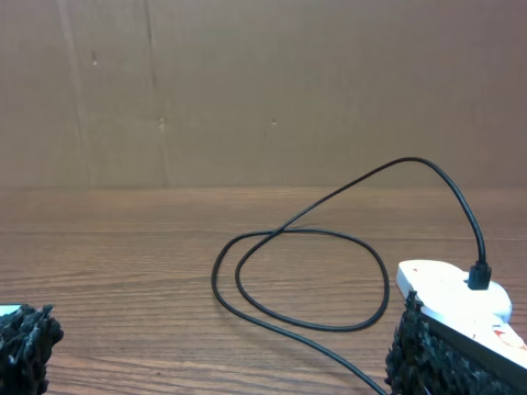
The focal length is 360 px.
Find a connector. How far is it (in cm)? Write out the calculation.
Location: (481, 270)
Edge pixels: (479, 261), (479, 289)
Apparent size = 289 - 261 = 28 px
Physical size: about 2.3 cm
Depth = focal length * physical size / apparent size = 360 * 2.3 / 28 = 29.6 cm
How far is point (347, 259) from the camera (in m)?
0.434
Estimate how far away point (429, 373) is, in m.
0.080
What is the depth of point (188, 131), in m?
0.618
